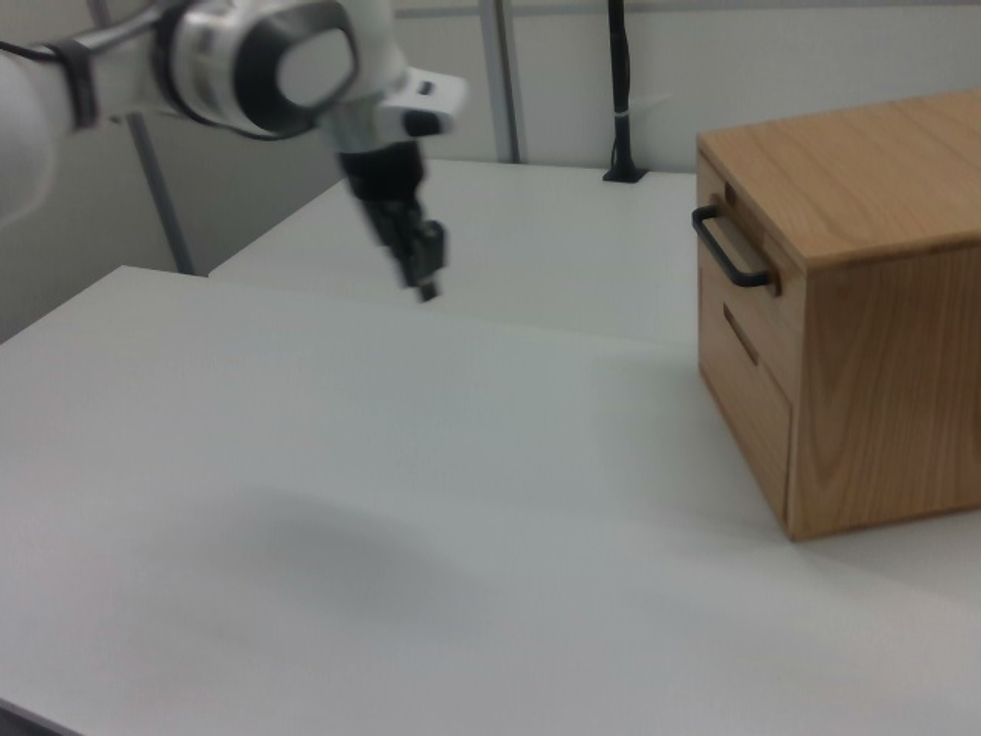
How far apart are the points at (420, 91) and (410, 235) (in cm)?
14.0
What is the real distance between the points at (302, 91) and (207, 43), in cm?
7.4
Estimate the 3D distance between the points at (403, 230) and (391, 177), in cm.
6.0
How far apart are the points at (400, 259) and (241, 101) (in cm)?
28.3
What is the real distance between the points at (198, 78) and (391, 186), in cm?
19.4
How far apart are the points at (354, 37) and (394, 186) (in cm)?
13.8
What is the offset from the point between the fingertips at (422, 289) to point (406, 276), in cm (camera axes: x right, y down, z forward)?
-1.6, -1.2, 0.0
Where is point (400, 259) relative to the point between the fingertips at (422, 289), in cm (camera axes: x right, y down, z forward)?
-2.0, -2.8, -1.4
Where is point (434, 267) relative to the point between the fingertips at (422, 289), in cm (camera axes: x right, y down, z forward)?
1.6, -1.5, -6.3
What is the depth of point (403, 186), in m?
0.83
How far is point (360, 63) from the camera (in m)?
0.74
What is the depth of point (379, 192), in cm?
82.4
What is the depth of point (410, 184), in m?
0.83
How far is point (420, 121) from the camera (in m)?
0.77
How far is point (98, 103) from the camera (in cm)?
69.6
